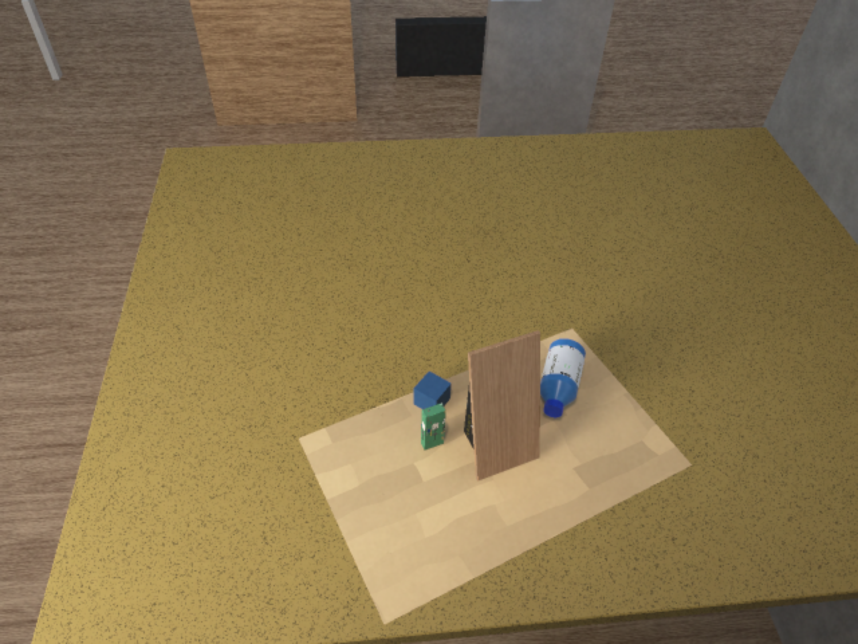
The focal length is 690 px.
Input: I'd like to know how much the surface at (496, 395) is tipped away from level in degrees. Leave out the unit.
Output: 74
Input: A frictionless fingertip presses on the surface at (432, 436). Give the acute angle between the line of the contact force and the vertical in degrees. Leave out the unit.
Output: 90
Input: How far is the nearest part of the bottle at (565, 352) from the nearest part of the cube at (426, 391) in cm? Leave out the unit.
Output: 14.1
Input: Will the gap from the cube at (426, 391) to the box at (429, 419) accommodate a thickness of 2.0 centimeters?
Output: Yes.
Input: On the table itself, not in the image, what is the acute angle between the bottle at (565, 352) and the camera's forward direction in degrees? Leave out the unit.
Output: 16
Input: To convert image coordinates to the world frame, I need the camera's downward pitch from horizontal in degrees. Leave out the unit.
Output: 47
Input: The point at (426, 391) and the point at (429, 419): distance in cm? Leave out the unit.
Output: 8.8
